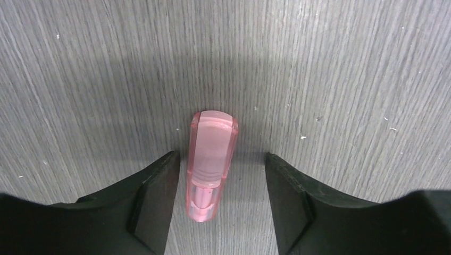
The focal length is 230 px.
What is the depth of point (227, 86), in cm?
12.9
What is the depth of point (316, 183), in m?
0.092
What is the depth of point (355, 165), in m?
0.154
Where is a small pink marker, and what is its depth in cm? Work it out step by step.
Pixel: (210, 162)
Edge pixels: (188, 164), (228, 168)
Span in pixels = √((228 − 188)² + (168 − 164)²) = 40 px
Physical span ≈ 2.5 cm
Depth = focal length × physical span / span in pixels = 230 × 2.5 / 40 = 14.4 cm
